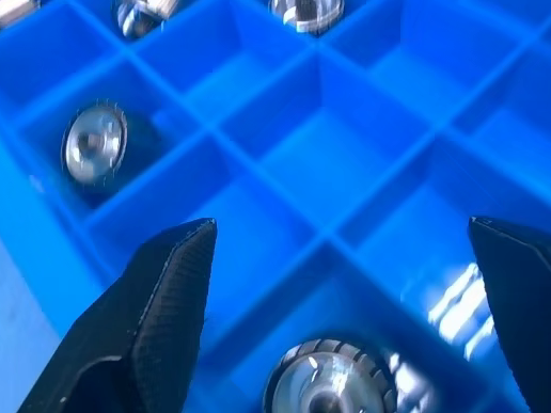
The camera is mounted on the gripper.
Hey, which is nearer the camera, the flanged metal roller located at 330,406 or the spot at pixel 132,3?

the flanged metal roller located at 330,406

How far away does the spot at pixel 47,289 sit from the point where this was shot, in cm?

11.0 cm

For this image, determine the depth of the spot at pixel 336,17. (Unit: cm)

18.0 cm

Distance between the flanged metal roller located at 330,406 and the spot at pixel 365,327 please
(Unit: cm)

3.2 cm

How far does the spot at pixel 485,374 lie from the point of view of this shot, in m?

0.102 m

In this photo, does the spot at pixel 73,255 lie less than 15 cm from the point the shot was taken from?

yes

